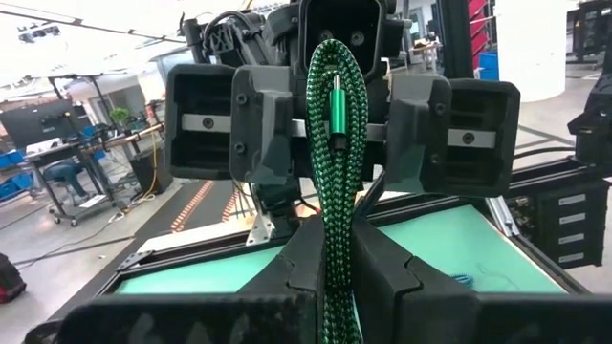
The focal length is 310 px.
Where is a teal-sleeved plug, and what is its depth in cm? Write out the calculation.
Location: (337, 95)
Endpoints: (338, 75), (338, 149)
Span in the image = 149 - 75 = 74 px
Physical span ≈ 2.9 cm
Distance from the camera = focal length × physical span / span in the image = 310 × 2.9 / 74 = 12.1 cm
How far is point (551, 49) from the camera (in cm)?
326.5
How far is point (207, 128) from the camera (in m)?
0.165
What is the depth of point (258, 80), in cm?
15.2
